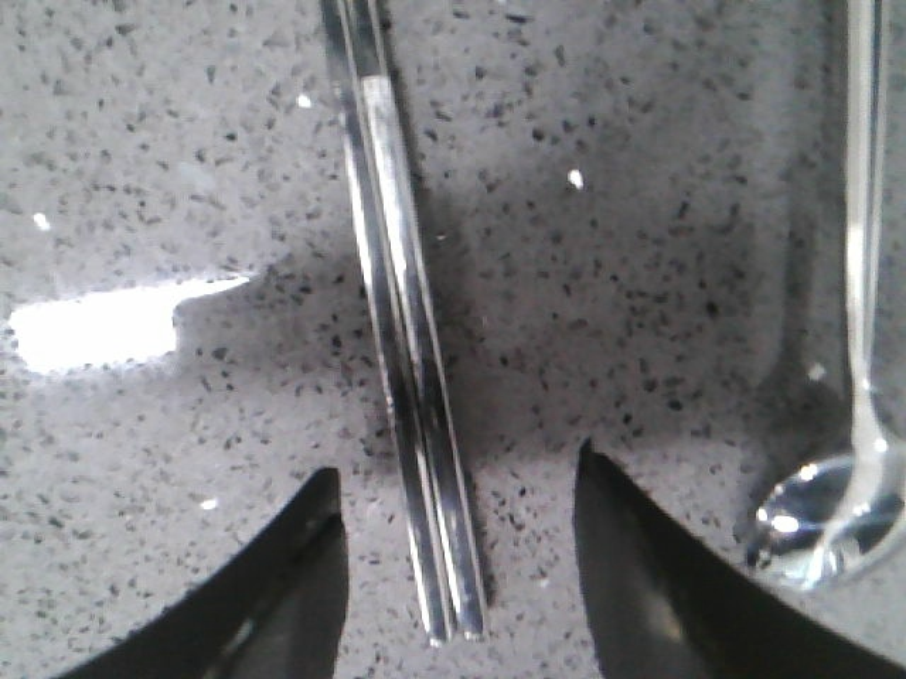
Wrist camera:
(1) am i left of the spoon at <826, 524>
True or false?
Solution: true
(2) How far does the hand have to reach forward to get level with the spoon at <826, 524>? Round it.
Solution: approximately 3 centimetres
